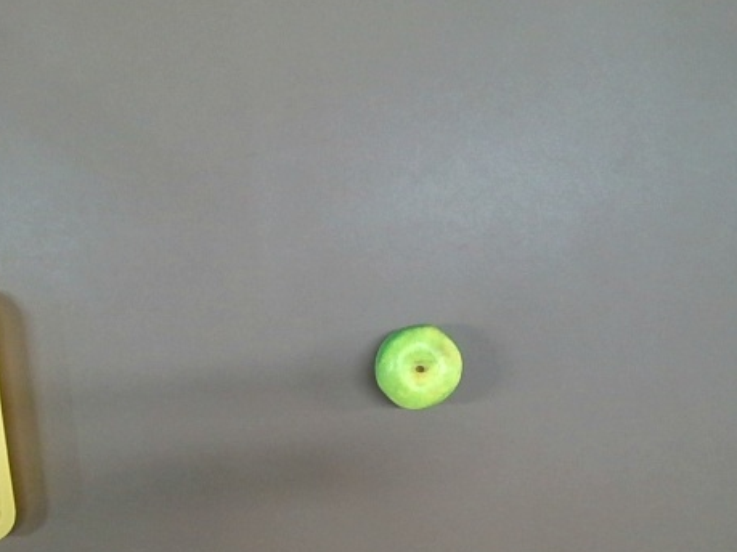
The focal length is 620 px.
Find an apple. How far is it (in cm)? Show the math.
Location: (419, 365)
Edge pixels: (376, 366), (461, 366)
Apparent size = 461 - 376 = 85 px
Physical size ~ 7.7 cm
Depth = focal length * physical size / apparent size = 620 * 7.7 / 85 = 56.2 cm
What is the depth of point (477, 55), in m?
0.57
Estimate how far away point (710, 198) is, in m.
0.59
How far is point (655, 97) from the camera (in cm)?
57.3
